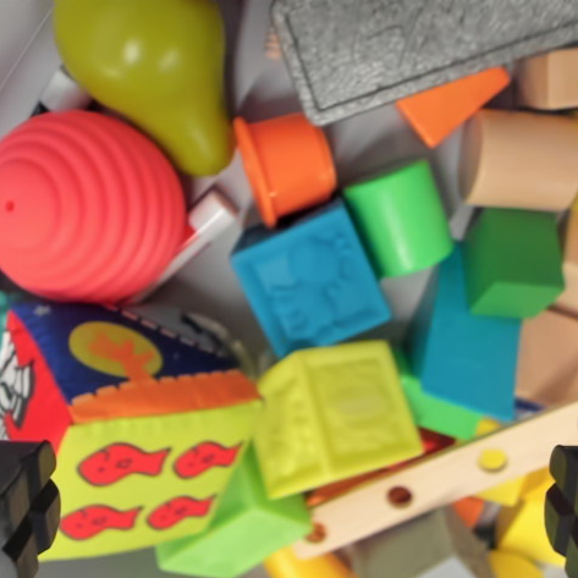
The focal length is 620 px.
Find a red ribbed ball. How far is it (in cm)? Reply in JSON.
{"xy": [81, 210], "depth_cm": 23.0}
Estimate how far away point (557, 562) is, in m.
0.350
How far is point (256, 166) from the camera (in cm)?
25.4
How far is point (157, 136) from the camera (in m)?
0.261
